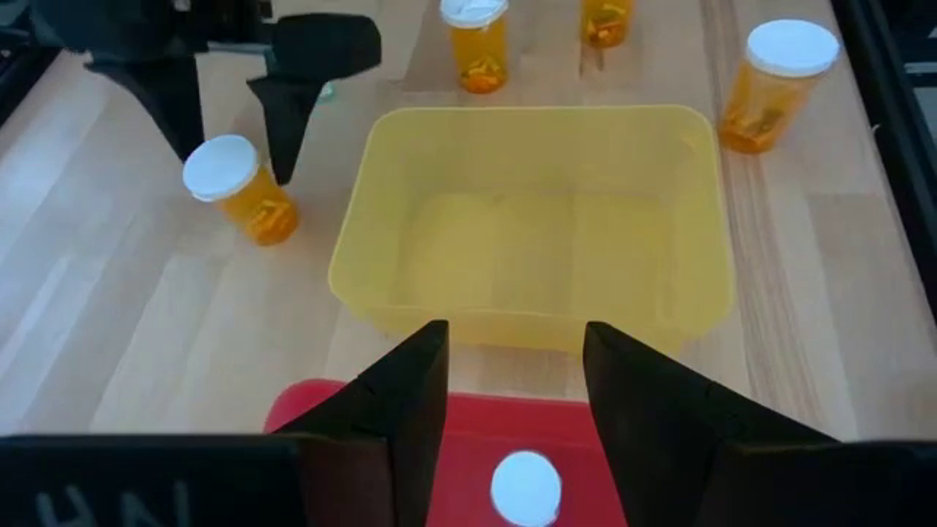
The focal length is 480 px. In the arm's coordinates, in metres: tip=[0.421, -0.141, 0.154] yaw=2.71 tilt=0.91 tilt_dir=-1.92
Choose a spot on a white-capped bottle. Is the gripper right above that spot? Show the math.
White-capped bottle: at (526, 488)
Where the gripper would land: (522, 441)
Gap right in the picture: about 0.000 m
Gap up in the picture: about -0.017 m
Picture right, in the arm's axes = (cos(yaw), sin(yaw)) = (cos(2.71), sin(2.71)) = (-0.908, 0.418)
Picture up, in the arm's axes = (-sin(yaw), cos(yaw)) = (-0.418, -0.908)
Move = gap right * picture right + gap up * picture up = 0.000 * (-0.908, 0.418) + (-0.017) * (-0.418, -0.908) = (0.007, 0.015) m
Goal = tip + move = (0.421, -0.141) + (0.007, 0.015) = (0.428, -0.126) m
Length of the move = sqrt(0.007^2 + 0.015^2) = 0.017 m
Lined up (within 0.02 m)? 0.017 < 0.02, so yes
